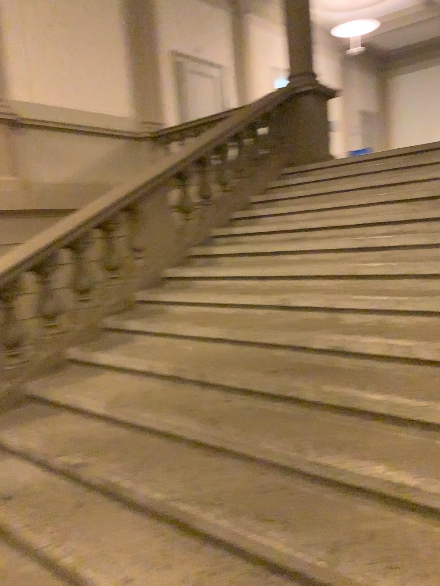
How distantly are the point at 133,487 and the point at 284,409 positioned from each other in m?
0.75

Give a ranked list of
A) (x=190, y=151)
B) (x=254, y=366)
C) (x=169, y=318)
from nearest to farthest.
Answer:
(x=254, y=366), (x=169, y=318), (x=190, y=151)

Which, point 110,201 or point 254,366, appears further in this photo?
point 110,201

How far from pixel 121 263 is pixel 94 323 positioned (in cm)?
58

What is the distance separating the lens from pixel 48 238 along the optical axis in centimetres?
338

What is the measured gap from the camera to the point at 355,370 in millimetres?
2303

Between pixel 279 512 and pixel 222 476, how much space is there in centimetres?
34

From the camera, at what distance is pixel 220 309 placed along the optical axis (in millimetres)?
3277

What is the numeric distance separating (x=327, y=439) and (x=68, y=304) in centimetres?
233

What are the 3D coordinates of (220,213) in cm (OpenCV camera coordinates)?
(1, -72, 475)

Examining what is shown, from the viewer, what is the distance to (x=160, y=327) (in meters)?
3.29

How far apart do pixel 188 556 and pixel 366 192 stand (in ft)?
10.1

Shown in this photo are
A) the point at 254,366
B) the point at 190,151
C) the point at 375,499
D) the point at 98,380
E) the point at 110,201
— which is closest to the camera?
the point at 375,499

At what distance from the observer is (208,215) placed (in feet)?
15.6

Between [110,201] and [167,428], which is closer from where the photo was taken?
[167,428]

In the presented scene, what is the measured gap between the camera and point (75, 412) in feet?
9.07

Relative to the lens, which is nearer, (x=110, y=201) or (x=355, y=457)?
(x=355, y=457)

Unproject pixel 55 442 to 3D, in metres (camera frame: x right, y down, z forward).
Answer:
(-0.86, 0.82, 2.56)

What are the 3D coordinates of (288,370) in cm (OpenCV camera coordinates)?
(35, 43, 247)

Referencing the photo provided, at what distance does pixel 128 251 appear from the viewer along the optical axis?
405 centimetres

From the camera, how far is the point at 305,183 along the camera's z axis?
4.77m

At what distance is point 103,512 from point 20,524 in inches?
14.3

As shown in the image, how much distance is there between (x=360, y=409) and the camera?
6.87 feet
